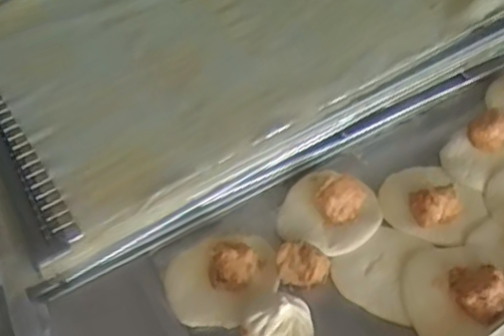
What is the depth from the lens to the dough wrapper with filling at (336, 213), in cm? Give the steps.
Edges: (277, 216), (382, 216)
Actual size parallel to the image plane ≈ 9.4 cm
Size in the image = 382 - 277 = 105 px
Focal length ≈ 640 px
Depth = focal length · actual size / size in the image = 640 · 9.4 / 105 = 57.3 cm
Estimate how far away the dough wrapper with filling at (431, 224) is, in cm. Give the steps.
Edges: (379, 206), (485, 206)
Actual size parallel to the image plane ≈ 9.4 cm
Size in the image = 485 - 379 = 106 px
Depth = focal length · actual size / size in the image = 640 · 9.4 / 106 = 56.8 cm
